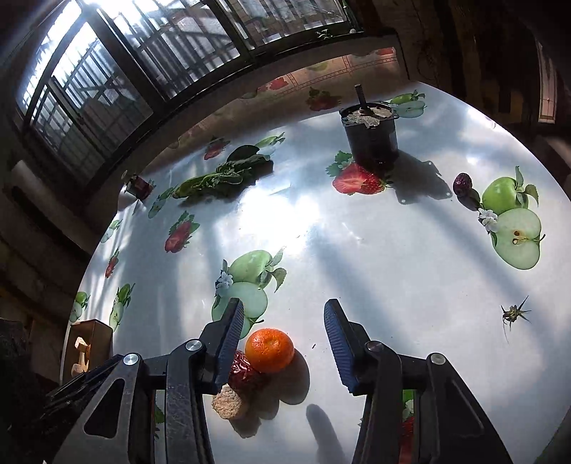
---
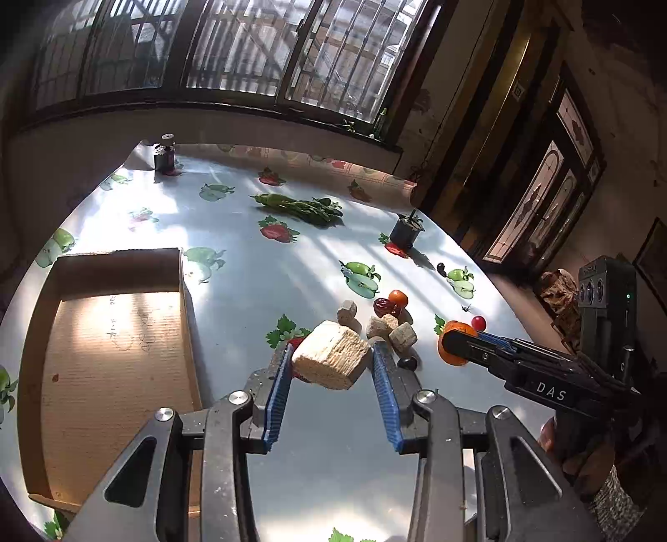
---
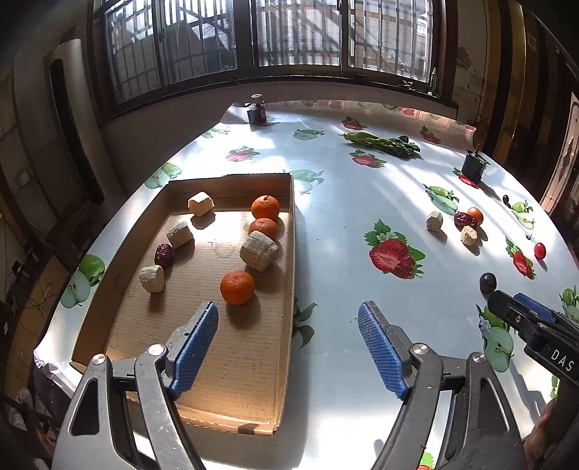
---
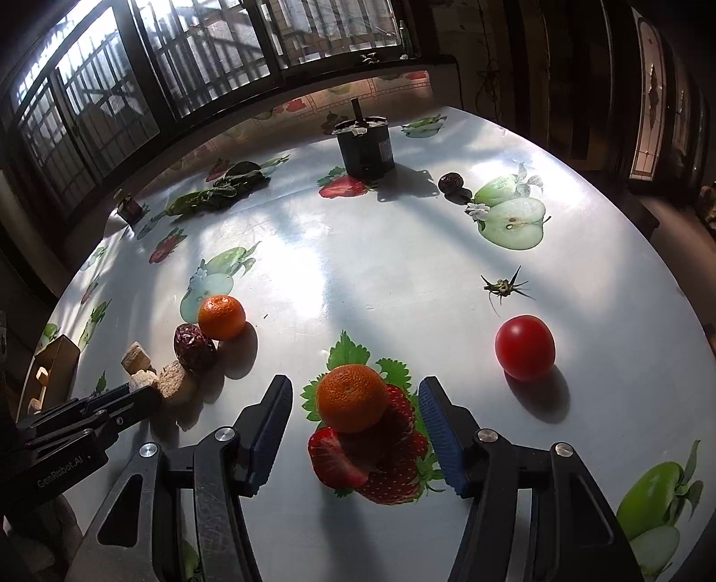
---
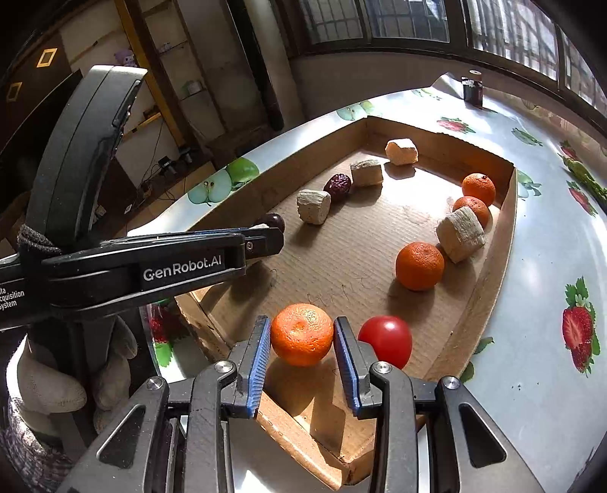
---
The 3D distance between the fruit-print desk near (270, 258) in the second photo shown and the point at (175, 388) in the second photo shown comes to 0.243 m.
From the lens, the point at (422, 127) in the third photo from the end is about 0.562 m away.
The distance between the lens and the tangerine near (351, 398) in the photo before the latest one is 0.108 m.
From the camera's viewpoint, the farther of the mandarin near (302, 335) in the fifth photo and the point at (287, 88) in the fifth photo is the point at (287, 88) in the fifth photo.
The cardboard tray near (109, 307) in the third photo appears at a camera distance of 0.181 m.
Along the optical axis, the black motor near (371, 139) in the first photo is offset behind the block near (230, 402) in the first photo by 0.064 m.
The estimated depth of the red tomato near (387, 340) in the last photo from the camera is 0.103 m.
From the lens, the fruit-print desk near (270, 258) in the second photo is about 0.388 m away.
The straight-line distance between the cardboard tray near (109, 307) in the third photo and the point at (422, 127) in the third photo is 0.877 m.
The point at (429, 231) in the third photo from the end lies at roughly 0.266 m from the camera.
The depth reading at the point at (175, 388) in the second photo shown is 0.196 m.
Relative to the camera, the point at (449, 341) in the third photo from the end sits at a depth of 0.160 m.
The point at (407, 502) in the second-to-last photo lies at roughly 0.096 m from the camera.
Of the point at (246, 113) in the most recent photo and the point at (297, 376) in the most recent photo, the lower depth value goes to the point at (297, 376) in the most recent photo.
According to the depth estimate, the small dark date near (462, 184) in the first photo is 0.143 m from the camera.
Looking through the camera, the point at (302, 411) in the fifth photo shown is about 0.113 m away.
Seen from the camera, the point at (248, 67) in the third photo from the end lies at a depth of 1.077 m.
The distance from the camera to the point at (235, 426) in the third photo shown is 0.100 m.
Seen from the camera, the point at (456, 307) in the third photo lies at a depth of 0.185 m.
